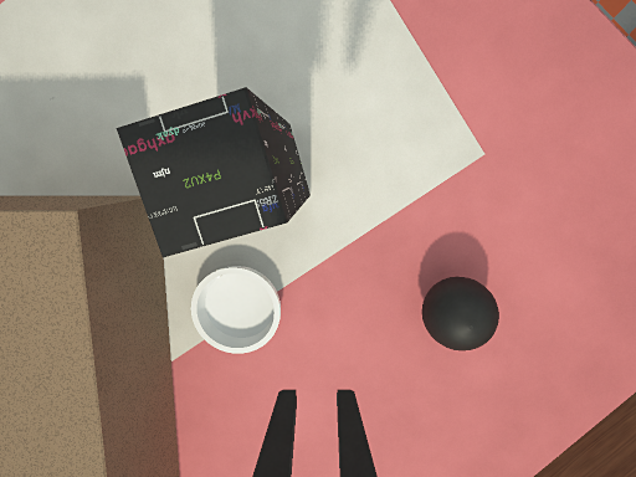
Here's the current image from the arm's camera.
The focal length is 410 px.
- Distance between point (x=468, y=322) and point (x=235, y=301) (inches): 5.6
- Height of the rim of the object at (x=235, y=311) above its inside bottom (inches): 0.4
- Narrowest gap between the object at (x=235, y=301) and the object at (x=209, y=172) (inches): 1.2
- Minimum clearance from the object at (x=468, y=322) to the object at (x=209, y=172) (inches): 3.5
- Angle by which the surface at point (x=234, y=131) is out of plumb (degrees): 90
